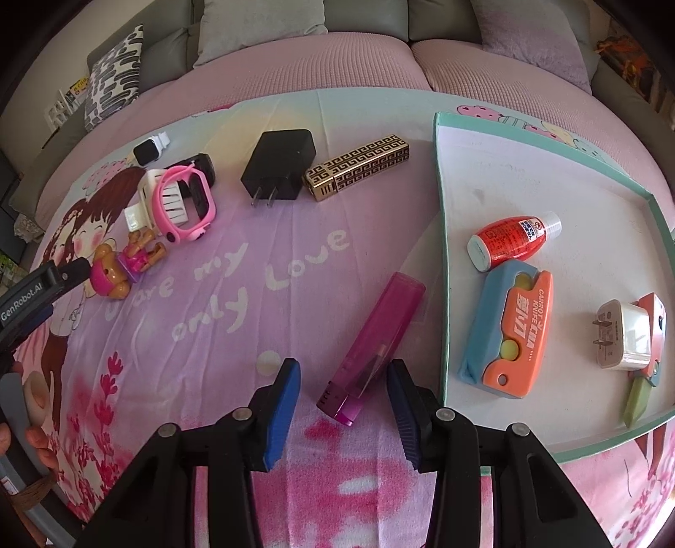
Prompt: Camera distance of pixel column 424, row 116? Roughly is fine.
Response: approximately 20 cm

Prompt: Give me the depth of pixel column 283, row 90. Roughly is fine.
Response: approximately 28 cm

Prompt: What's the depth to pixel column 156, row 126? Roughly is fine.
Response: approximately 31 cm

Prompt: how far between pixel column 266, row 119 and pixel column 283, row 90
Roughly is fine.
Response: approximately 13 cm

